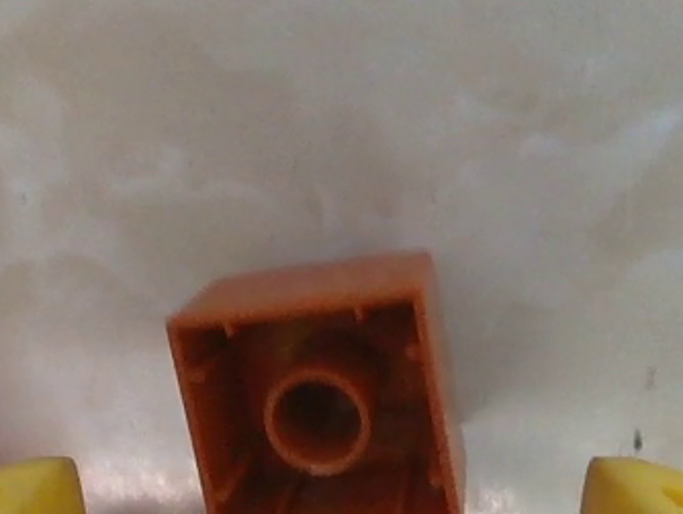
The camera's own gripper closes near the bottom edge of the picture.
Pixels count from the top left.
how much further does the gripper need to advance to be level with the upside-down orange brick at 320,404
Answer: 1.9 centimeters
